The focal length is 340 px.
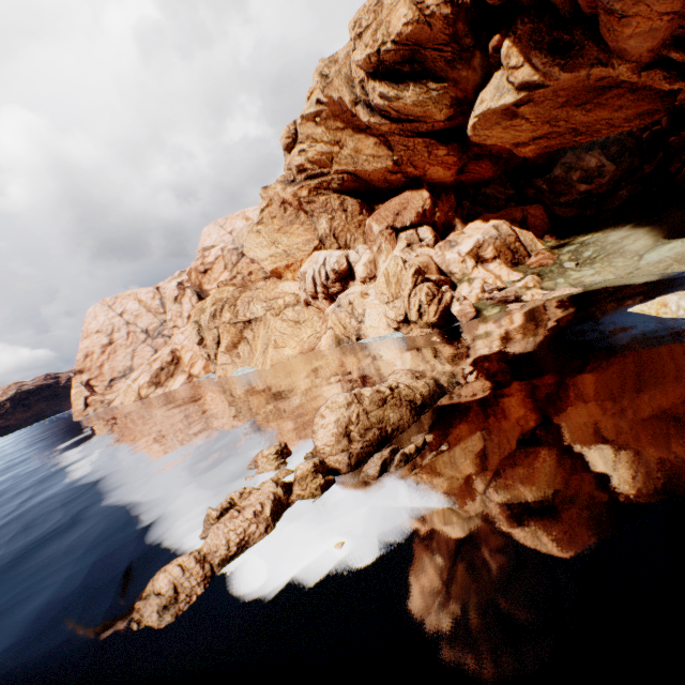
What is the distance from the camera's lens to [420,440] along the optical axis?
1380cm

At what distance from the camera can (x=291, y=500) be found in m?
13.5

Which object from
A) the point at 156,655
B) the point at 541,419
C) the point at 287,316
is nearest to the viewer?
the point at 156,655

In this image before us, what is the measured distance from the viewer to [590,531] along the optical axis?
7.93m

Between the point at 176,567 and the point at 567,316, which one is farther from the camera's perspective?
the point at 567,316

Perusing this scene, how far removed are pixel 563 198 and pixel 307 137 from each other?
40587mm

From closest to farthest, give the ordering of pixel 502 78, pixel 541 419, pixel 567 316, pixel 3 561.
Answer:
pixel 541 419
pixel 3 561
pixel 567 316
pixel 502 78

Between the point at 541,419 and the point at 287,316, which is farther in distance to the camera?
the point at 287,316

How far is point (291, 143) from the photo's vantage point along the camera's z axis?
50.6m

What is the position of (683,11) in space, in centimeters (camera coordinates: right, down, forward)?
(1872, -1820, 1881)

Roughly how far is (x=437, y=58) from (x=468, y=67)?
276 cm

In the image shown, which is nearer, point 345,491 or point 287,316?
point 345,491

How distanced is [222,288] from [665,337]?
66.2 m

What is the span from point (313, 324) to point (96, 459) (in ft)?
104

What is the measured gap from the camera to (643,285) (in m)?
24.5

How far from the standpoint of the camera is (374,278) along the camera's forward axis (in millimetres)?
44938

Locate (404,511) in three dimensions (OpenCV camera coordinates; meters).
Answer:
(1.93, 5.29, 10.74)

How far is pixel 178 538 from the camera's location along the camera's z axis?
13.9m

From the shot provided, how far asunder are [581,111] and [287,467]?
120 ft

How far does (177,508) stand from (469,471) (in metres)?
13.8

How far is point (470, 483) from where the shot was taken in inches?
430

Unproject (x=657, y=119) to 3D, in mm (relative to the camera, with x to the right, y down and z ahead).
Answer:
(27379, -19384, 29750)

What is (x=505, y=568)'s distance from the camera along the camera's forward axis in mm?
7789
